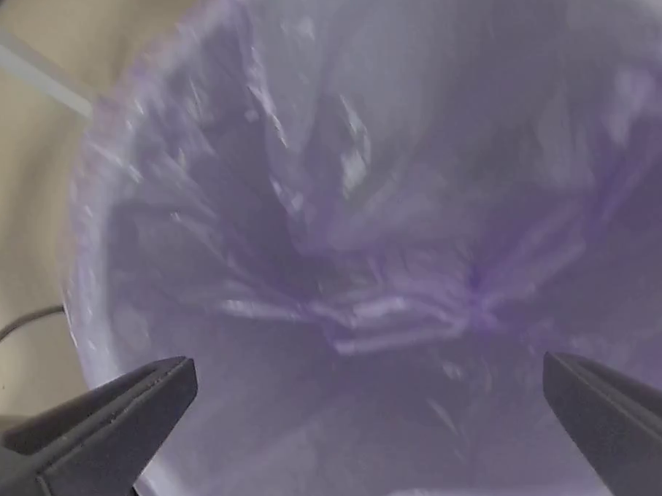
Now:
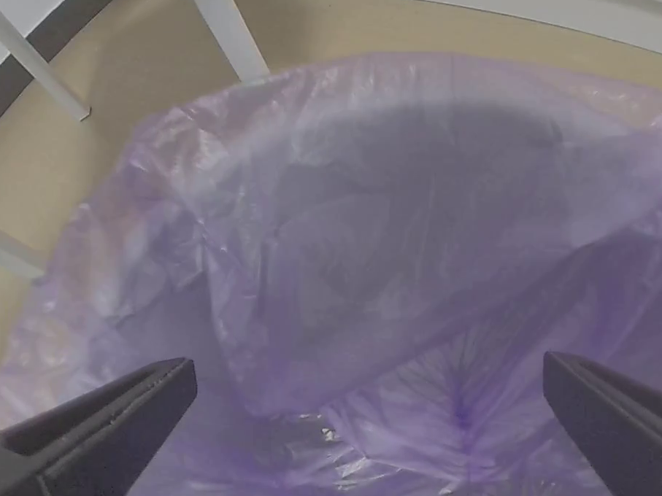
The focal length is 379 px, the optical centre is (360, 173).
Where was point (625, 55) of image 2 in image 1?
out of view
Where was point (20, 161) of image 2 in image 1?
out of view
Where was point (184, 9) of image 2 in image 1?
out of view
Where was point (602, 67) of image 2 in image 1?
out of view
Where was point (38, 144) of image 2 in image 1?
out of view
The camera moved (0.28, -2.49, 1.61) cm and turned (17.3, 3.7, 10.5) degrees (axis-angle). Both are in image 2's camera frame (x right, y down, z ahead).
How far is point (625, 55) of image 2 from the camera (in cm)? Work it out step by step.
In image 1: out of view, so can't triangulate
Estimated depth ≈ 42.3 cm
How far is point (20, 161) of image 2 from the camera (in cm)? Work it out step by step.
In image 1: out of view, so can't triangulate
Estimated depth ≈ 59.8 cm
